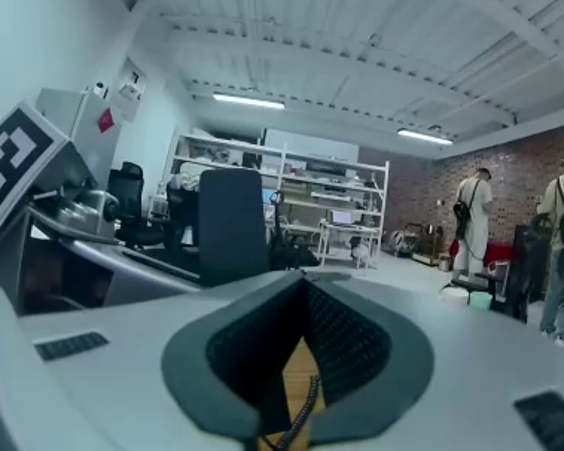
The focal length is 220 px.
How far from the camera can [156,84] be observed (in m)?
2.19

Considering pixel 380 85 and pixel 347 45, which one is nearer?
pixel 347 45

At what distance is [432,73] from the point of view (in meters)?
1.96

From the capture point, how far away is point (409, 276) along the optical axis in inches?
150.69

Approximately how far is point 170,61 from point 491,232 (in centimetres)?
542.1

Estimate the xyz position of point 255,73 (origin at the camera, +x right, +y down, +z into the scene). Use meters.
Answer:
(-0.445, -2.197, 2.809)

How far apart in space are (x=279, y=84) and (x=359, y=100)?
1.35m

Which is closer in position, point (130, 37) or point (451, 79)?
point (130, 37)

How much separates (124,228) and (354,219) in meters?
3.65

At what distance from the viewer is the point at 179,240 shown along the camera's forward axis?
6.077ft

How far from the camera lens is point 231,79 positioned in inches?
123.02

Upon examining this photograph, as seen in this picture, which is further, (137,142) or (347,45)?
(137,142)

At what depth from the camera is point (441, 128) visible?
3371 mm

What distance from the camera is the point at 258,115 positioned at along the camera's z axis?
381.6cm

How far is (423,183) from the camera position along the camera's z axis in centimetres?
473.7

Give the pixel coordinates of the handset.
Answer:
[229,219]

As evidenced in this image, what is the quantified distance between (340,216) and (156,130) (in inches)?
131.43

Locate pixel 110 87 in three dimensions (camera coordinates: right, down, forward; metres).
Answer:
(-1.625, -1.142, 1.552)
